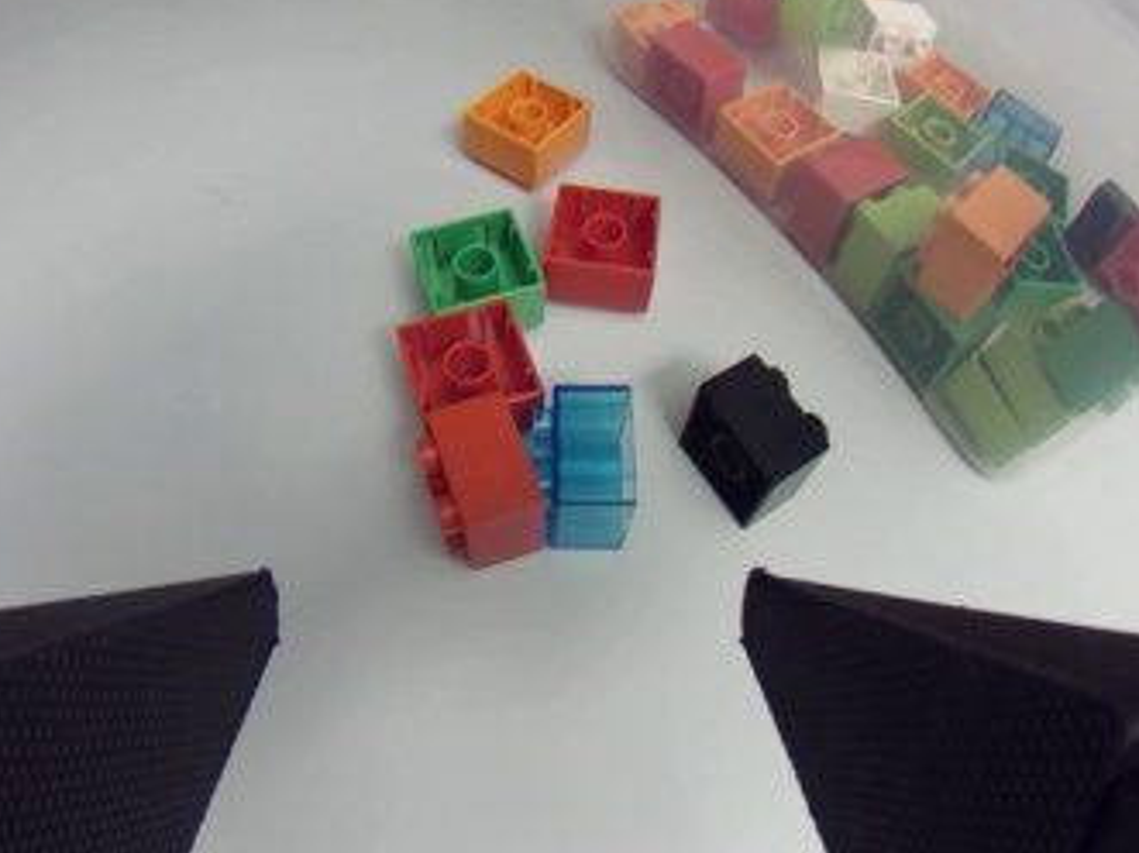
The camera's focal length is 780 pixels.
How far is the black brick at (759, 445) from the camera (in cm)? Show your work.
Physical size ~ 3.5 cm
Edge pixels: (708, 378), (793, 491)
Apparent size = sqrt((793 - 708)**2 + (491 - 378)**2) = 141 px
Distance = focal length * physical size / apparent size = 780 * 3.5 / 141 = 19.4 cm
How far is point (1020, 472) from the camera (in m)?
0.20
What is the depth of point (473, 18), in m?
0.32
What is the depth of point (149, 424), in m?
0.22
